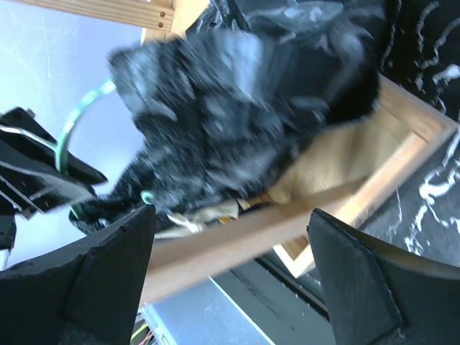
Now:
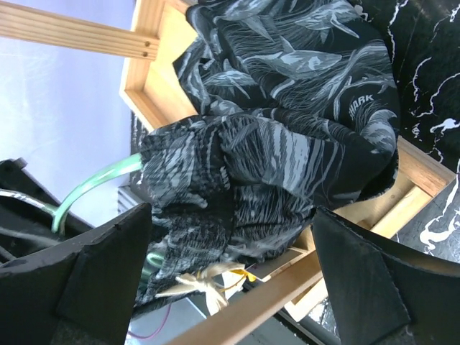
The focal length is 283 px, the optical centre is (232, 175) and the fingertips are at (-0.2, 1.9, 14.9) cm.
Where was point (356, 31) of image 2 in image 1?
out of view
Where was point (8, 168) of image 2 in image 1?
[20, 115]
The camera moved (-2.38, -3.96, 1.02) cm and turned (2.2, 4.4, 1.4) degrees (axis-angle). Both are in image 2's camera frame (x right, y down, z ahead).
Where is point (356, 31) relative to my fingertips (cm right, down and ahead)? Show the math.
In image 1: out of view, so can't triangulate
Estimated depth: about 27.9 cm
Right of the camera: about 12.4 cm
Down from the camera: about -14.5 cm
Offset = (right, down, depth) - fingertips = (12.4, -14.5, 27.9) - (-0.2, 1.9, 14.9) = (12.6, -16.4, 13.0) cm
Between the fingers? no
